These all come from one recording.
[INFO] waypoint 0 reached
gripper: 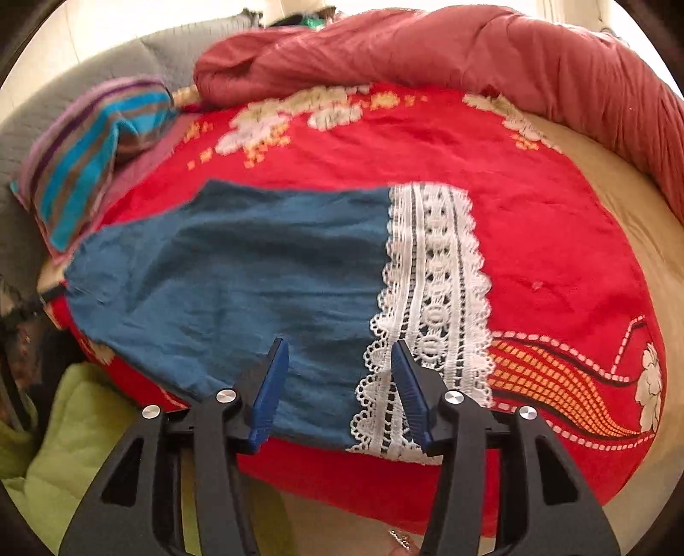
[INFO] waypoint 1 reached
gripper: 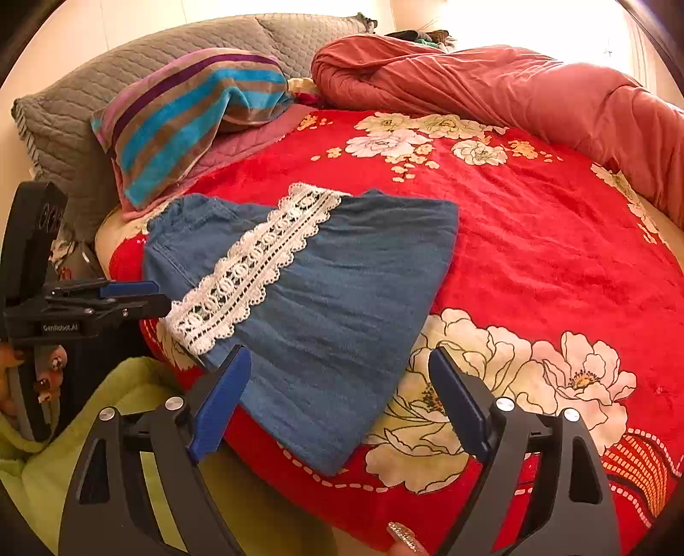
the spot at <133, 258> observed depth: 33.0 centimeters.
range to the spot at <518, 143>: 38.8 centimeters.
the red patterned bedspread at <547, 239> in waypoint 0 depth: 16.7 centimeters.
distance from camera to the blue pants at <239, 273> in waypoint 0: 19.9 centimeters.
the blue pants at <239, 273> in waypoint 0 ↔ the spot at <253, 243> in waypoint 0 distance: 2.6 centimeters.
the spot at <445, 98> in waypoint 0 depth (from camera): 41.4 centimeters.
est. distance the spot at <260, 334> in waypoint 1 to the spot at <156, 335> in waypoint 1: 14.9 centimeters.
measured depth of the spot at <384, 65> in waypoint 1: 60.4 centimeters.
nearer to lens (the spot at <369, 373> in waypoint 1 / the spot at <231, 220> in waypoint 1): The spot at <369, 373> in waypoint 1.
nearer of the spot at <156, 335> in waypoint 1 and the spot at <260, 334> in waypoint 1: The spot at <260, 334> in waypoint 1.
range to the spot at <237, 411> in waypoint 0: 7.1 centimeters.
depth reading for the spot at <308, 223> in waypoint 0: 19.9 centimeters.
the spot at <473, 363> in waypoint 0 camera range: 11.9 centimeters.
